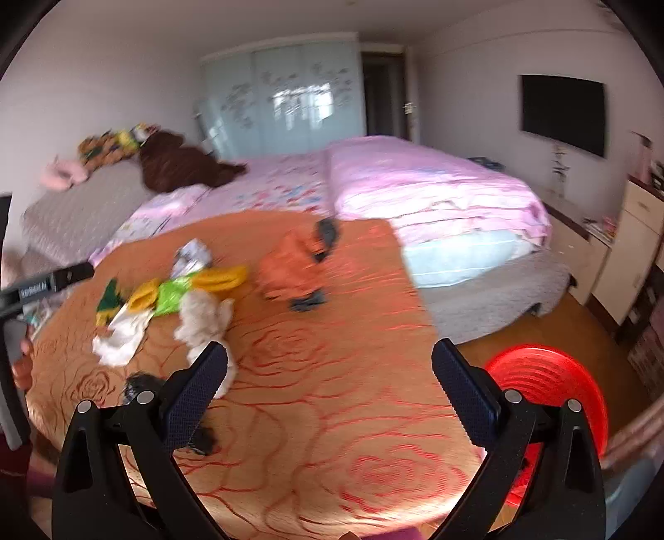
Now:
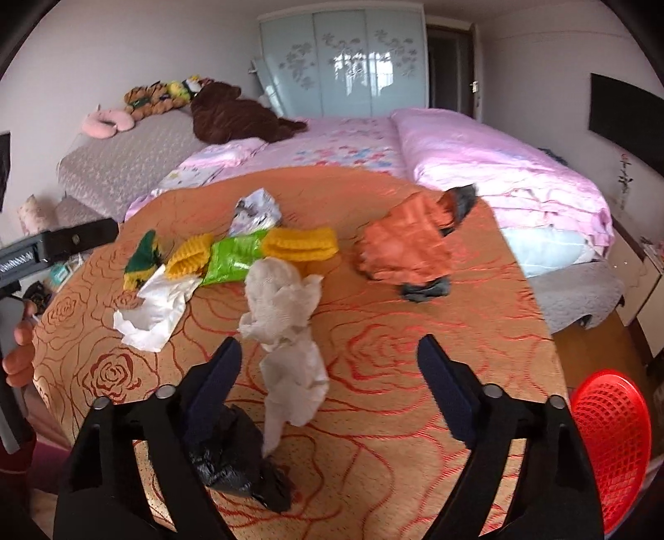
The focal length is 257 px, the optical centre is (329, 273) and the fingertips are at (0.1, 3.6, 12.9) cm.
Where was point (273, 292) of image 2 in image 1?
[196, 314]
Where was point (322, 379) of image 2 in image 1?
[231, 368]
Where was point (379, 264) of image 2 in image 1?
[269, 286]
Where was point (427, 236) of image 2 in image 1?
[298, 261]
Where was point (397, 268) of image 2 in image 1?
[282, 287]
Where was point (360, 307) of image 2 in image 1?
[263, 319]
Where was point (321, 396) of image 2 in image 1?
[231, 379]
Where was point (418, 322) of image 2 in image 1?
[304, 325]
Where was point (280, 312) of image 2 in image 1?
[202, 327]
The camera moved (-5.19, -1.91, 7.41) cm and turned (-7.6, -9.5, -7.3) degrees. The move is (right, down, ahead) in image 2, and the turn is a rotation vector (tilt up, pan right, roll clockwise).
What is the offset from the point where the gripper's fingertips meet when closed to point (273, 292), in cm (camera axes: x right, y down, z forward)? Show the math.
Same point in image 1: (196, 314)
Lens distortion: too large to triangulate
Estimated depth ≈ 15.3 cm
Right of the camera = (x − centre x) × depth / focal length = (273 − 329) × 15.3 / 257 = -3.3 cm
Down from the camera = (y − centre y) × depth / focal length = (292 − 273) × 15.3 / 257 = 1.1 cm
Offset = (right, down, depth) − fingertips = (-3.3, 1.1, 15.3) − (0.1, 3.6, 12.9) = (-3.4, -2.5, 2.4) cm
Between the fingers? no
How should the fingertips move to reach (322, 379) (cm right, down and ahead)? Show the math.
Same point in image 1: (231, 368)
Lens distortion: large, but it has little effect on this depth
Corrected for the turn = (231, 368) rotated by (7.6, 9.5, 7.3) degrees = (272, 318)
Disparity in y = 318 − 379 = -61 px
Pixels from centre = 318 − 273 = 45 px
Depth = (focal length × move down − pixels from centre × move ahead) / disparity = (257 × (-1.91) − 45 × 7.41) / (-61) = (-490.87 − 333.45) / (-61) = -824.32 / (-61) = 13.5 cm
Right of the camera ≈ -0.4 cm
Down from the camera ≈ 6.0 cm
Offset = (right, down, depth) − fingertips = (-0.4, 6.0, 13.5) − (0.1, 3.6, 12.9) = (-0.5, 2.4, 0.6) cm
Between the fingers? no
